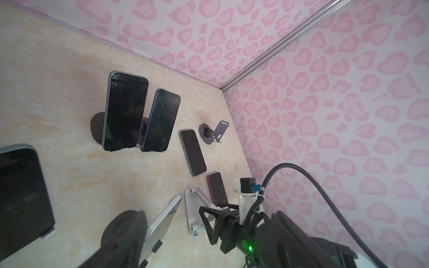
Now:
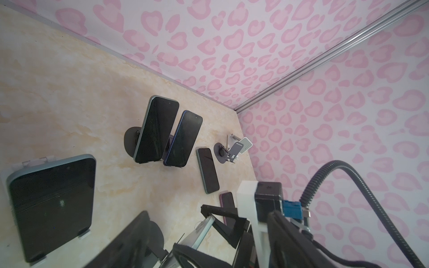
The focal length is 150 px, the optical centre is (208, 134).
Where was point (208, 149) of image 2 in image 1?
[192, 131]
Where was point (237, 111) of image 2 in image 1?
[223, 90]
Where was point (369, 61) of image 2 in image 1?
[354, 24]
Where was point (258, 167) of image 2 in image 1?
[247, 145]
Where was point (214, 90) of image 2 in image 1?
[196, 68]
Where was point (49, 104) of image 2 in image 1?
out of view
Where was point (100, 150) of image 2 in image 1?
[61, 140]
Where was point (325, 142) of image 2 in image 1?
[311, 114]
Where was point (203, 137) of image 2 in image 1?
[186, 118]
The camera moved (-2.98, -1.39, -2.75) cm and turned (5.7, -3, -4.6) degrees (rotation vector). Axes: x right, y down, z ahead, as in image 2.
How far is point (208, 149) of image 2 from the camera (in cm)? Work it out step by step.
Same point in image 1: (192, 131)
Lens distortion: small
Without the rotation = (192, 131) rotated by (-5.7, 3, 4.6) degrees = (200, 145)
Disparity in x = 200 - 208 = -8 px, too small to triangulate
Depth by eye ≈ 56.7 cm
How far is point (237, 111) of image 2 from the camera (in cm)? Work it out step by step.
Same point in image 1: (223, 90)
Lens distortion: small
Without the rotation = (223, 90) rotated by (-5.7, 3, 4.6) degrees = (233, 107)
Disparity in x = 233 - 237 = -4 px, too small to triangulate
Depth by eye ≈ 94.8 cm
